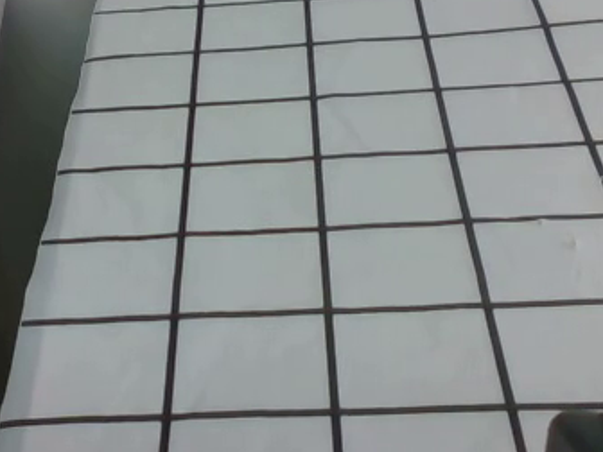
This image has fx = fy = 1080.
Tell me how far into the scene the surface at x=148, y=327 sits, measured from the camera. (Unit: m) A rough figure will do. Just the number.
0.34
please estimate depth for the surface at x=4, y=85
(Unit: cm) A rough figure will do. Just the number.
59
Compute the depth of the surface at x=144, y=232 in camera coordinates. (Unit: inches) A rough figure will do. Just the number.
15
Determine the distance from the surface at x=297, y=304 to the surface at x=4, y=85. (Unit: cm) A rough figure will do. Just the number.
31
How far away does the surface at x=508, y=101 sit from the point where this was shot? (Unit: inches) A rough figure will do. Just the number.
16
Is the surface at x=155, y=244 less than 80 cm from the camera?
yes
